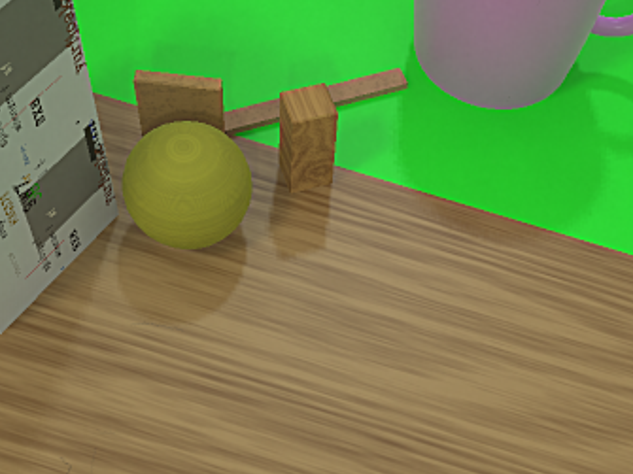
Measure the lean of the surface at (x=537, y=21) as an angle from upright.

~3 deg

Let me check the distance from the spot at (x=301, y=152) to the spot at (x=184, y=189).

~6.3 cm

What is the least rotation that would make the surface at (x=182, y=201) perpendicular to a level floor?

~41 deg

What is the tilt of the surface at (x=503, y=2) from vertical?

~2 deg

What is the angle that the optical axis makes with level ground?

~58 deg

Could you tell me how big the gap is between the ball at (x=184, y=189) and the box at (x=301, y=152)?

~2.0 cm

